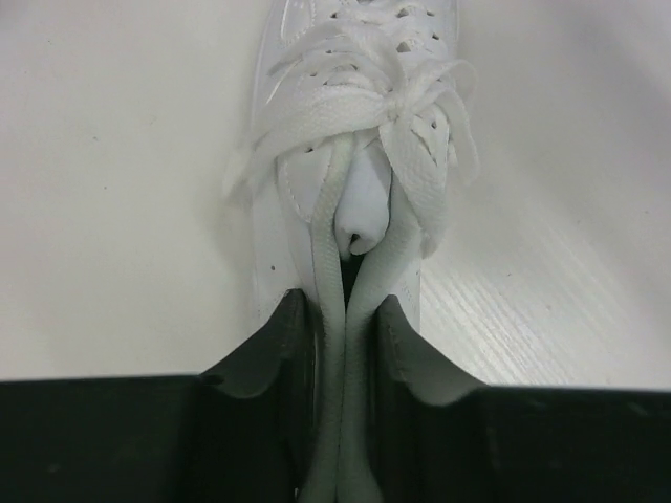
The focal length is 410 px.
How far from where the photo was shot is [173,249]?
21.0 cm

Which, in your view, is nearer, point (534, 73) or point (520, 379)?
point (520, 379)

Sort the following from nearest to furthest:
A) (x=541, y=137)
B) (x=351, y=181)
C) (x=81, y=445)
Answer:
1. (x=81, y=445)
2. (x=351, y=181)
3. (x=541, y=137)

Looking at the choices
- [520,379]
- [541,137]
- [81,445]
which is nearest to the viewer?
[81,445]

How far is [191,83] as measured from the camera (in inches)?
9.00

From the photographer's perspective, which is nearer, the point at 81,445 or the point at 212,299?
the point at 81,445

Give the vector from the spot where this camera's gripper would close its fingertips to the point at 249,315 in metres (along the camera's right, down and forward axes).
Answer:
(-0.047, 0.013, 0.055)

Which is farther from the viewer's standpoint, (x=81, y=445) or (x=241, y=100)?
(x=241, y=100)

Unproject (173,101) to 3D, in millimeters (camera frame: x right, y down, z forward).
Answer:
(-93, -84, 226)

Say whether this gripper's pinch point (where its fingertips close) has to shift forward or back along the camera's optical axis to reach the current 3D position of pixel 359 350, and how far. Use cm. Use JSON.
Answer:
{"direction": "back", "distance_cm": 2.8}

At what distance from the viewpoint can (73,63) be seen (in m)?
0.23

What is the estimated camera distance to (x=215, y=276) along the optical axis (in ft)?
0.68

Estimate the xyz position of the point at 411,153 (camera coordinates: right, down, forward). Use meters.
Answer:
(0.020, -0.028, 0.116)

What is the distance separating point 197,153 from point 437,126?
14.5cm

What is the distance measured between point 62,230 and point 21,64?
10.2cm

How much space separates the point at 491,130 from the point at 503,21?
2.82 inches

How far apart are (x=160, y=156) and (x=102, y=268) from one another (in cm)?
6.6

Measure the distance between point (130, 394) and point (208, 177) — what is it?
7.58 inches

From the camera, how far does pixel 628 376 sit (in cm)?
20.1

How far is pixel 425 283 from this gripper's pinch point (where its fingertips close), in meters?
0.07

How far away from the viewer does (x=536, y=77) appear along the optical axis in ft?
0.76

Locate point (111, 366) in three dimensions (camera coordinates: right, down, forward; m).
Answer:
(-0.112, 0.056, 0.198)

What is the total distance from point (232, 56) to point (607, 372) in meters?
0.26

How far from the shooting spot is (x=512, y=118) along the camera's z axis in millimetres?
228

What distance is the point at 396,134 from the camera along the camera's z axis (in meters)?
0.12

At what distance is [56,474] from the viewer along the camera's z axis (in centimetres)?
3.1

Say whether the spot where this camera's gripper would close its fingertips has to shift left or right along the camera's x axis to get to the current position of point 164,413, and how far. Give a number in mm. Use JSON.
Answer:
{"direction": "left", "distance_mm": 19}
